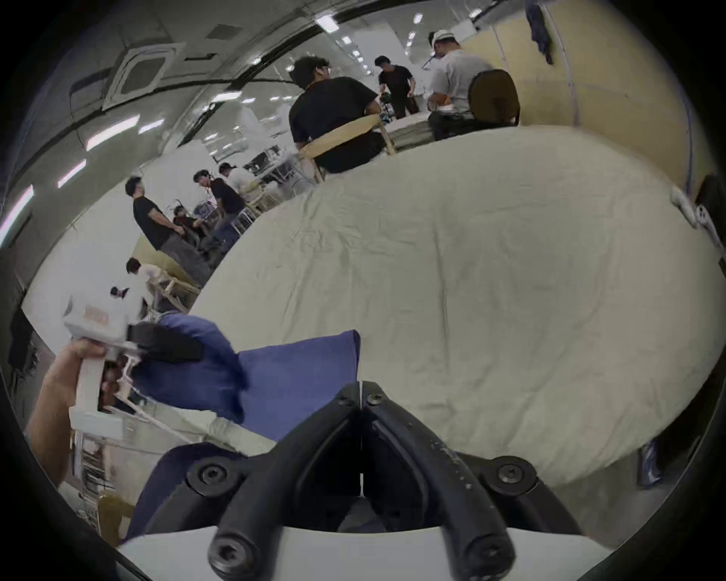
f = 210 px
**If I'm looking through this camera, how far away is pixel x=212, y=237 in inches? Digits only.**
115.6

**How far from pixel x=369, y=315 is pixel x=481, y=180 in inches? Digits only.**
16.9

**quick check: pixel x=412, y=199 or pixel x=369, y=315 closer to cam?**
pixel x=369, y=315

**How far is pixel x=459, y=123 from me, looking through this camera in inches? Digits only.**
43.9

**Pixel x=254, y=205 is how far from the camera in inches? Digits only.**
113.6

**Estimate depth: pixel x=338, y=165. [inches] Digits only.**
49.3

